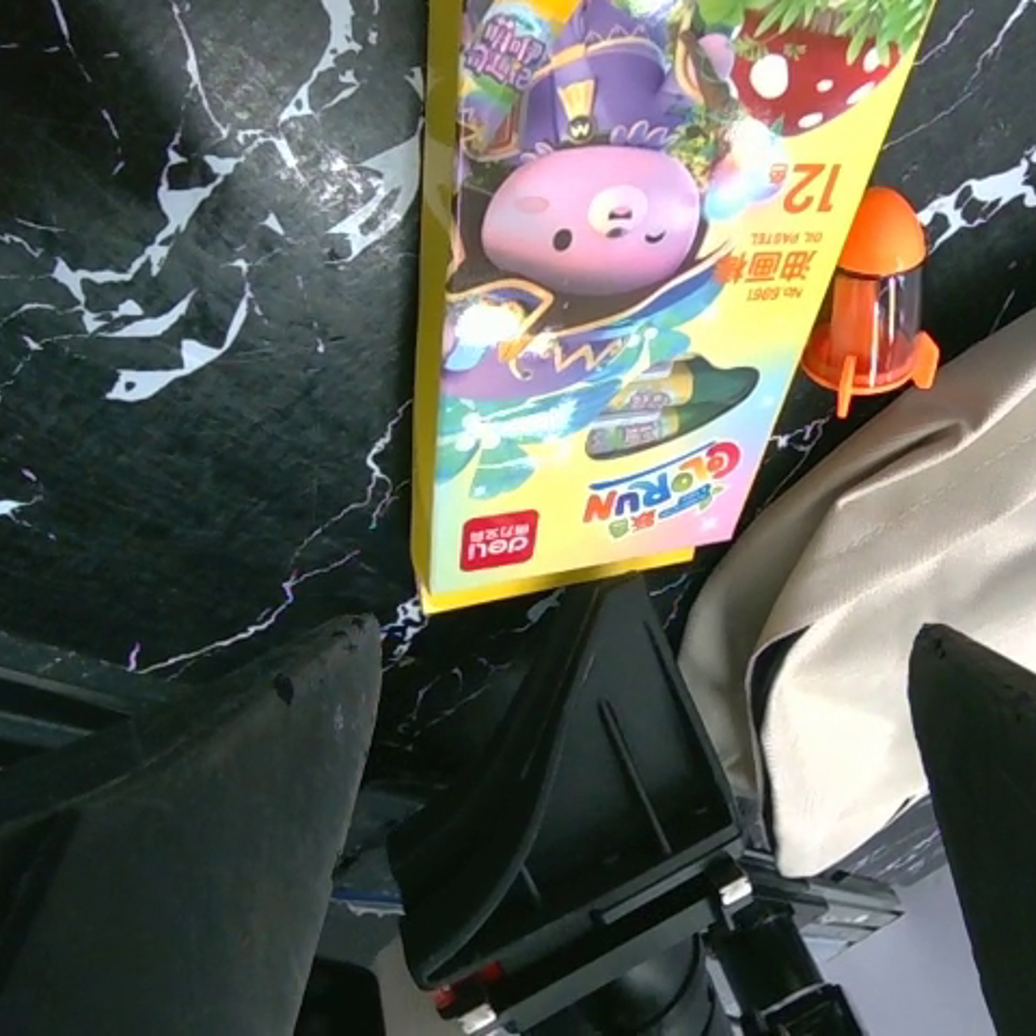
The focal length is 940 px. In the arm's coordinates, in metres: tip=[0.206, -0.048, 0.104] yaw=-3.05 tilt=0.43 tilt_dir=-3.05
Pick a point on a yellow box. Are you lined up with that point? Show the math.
Yellow box: at (590, 279)
Spot straight below the gripper: (497, 369)
Offset right in the image ≈ 0.021 m
Offset up in the image ≈ 0.015 m
Image right, in the arm's axes = (cos(yaw), sin(yaw)) = (cos(-3.05), sin(-3.05)) = (-0.996, -0.091)
Image up, in the arm's axes = (-sin(yaw), cos(yaw)) = (0.091, -0.996)
Move = offset right × image right + offset up × image up = 0.021 × (-0.996, -0.091) + 0.015 × (0.091, -0.996) = (-0.020, -0.017) m
Goal = tip + move = (0.206, -0.048) + (-0.020, -0.017) = (0.186, -0.065) m
Length of the move = √((-0.020)² + (-0.017)²) = 0.026 m
Lined up (within 0.02 m)? 0.026 ≥ 0.02, so no
